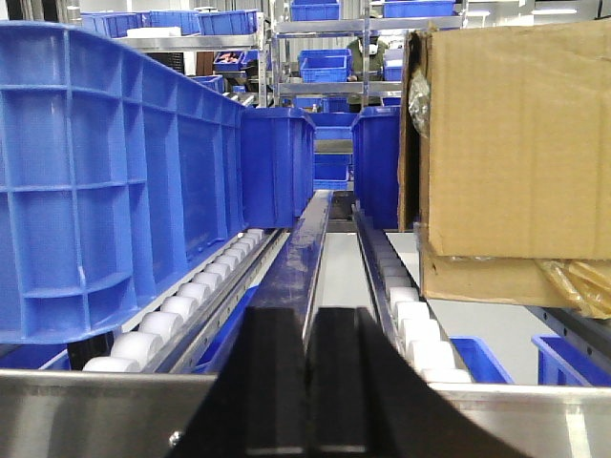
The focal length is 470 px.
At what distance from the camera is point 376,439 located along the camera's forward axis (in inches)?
2.83

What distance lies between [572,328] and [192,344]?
275 millimetres

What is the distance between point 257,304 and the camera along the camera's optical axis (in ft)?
1.028

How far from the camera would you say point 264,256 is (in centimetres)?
62.2

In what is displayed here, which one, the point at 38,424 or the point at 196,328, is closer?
the point at 38,424

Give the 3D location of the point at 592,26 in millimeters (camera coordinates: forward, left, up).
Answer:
(300, -186, 119)

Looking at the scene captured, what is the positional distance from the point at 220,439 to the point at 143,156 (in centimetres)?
25.6

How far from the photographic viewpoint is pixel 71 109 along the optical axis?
9.38 inches

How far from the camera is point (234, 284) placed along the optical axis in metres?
0.461

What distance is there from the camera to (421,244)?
0.344 m

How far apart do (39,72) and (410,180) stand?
264 millimetres

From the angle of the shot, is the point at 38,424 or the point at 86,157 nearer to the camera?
the point at 38,424

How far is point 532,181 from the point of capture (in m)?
0.314

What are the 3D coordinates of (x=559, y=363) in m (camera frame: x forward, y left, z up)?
(0.910, -0.498, -0.292)

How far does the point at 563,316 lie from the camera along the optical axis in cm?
35.5

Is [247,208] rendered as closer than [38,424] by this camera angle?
No

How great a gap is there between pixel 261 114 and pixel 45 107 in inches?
16.39

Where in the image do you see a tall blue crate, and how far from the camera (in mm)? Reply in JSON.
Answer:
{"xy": [115, 172], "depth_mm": 271}
